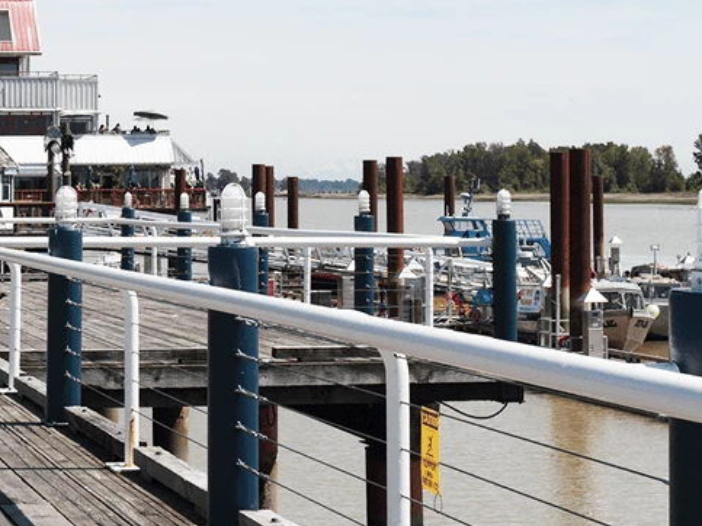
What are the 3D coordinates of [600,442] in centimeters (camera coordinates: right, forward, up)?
(370, 2621, -266)

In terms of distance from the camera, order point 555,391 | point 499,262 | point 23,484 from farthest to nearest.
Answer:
point 499,262, point 23,484, point 555,391

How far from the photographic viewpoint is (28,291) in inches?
768

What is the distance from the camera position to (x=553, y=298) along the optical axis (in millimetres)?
27134

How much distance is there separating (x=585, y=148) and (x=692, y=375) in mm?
28342

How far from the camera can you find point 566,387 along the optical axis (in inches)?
144

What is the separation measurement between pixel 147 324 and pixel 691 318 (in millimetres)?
12599

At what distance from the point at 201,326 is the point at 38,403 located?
566cm

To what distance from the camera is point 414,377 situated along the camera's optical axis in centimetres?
1407

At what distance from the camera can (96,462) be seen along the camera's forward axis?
8002 millimetres

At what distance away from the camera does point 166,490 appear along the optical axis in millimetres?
7293

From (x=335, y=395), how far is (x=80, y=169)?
207 feet

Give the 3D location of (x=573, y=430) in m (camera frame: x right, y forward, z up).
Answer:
(3.37, 26.87, -2.55)

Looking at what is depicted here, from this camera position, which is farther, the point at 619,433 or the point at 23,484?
the point at 619,433

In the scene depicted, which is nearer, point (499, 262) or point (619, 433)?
point (499, 262)

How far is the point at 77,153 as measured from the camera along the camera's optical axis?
75.7 m

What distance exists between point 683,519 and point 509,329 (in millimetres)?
13005

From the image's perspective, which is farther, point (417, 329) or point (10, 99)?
point (10, 99)

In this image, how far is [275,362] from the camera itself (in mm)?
13437

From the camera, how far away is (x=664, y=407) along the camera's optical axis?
312 centimetres

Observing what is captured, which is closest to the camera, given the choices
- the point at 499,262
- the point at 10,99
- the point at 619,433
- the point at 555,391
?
the point at 555,391

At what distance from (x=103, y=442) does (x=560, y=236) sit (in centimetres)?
2428

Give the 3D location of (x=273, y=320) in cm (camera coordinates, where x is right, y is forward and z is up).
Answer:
(-23, 529, -17)
